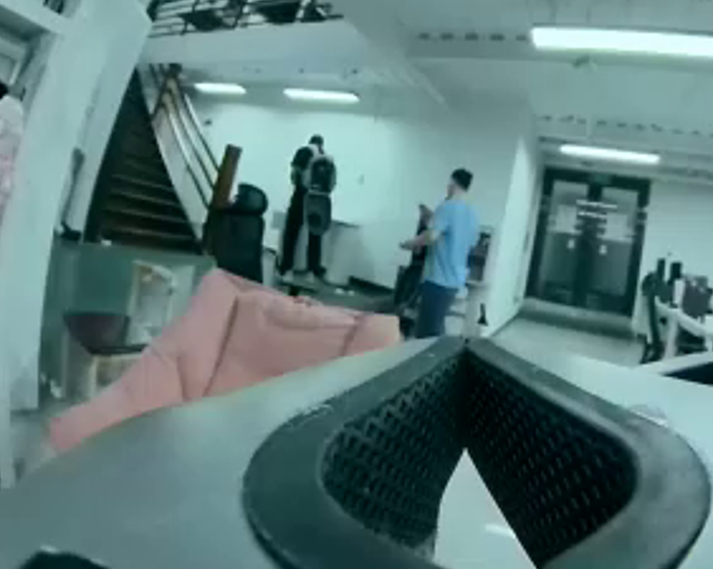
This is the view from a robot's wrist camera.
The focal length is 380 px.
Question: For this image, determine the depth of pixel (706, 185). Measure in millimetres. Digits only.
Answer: 3854

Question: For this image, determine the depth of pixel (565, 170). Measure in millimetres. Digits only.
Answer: 4809

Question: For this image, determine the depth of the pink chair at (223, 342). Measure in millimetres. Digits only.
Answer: 1226

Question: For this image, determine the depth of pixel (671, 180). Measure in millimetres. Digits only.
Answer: 4097

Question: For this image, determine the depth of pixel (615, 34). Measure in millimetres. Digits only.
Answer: 1446

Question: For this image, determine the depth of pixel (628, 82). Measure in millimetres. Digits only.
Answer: 2499

